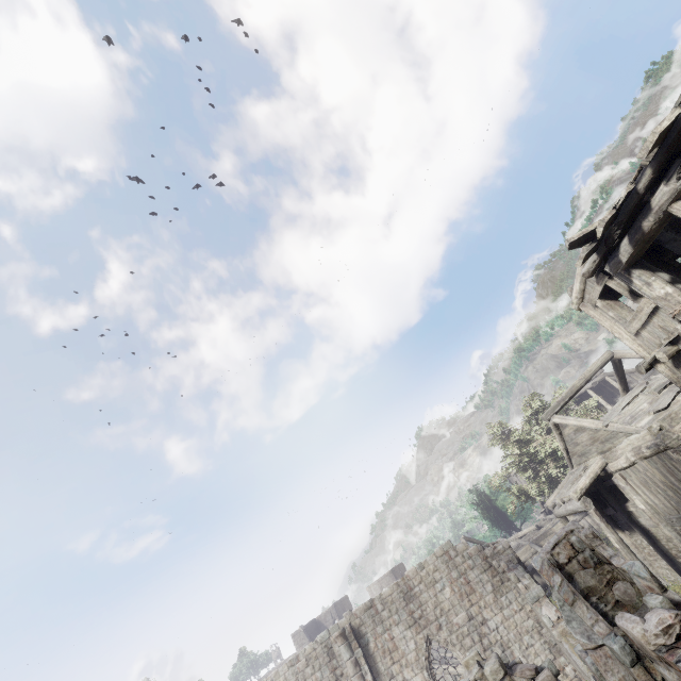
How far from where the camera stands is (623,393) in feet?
61.7

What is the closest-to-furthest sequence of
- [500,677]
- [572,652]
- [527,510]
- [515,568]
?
[500,677], [572,652], [515,568], [527,510]

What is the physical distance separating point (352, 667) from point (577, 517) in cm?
2331

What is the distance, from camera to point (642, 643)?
496cm

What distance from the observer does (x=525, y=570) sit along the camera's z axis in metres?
16.5

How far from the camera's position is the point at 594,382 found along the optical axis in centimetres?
3400

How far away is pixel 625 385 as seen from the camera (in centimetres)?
1848

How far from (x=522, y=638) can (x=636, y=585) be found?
50.6 feet

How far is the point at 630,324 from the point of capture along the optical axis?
31.9ft

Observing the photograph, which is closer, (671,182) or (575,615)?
(575,615)

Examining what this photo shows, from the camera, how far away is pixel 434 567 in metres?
19.0

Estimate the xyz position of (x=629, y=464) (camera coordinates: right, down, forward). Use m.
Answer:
(12.01, 5.15, 14.16)

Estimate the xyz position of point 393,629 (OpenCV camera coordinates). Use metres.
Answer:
(2.82, 15.48, 18.25)

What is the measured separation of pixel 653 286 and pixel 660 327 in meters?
1.41

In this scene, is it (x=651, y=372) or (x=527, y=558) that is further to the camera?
(x=651, y=372)

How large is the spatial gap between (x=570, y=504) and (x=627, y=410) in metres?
5.68

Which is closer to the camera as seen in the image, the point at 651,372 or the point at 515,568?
the point at 515,568

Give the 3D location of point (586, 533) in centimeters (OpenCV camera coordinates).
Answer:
(493, 386, 681)

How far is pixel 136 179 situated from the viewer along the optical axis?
53.2 metres

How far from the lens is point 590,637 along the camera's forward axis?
581cm

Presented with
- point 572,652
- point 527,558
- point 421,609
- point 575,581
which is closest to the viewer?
point 575,581

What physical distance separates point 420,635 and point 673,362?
1781cm

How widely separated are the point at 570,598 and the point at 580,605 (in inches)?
6.4
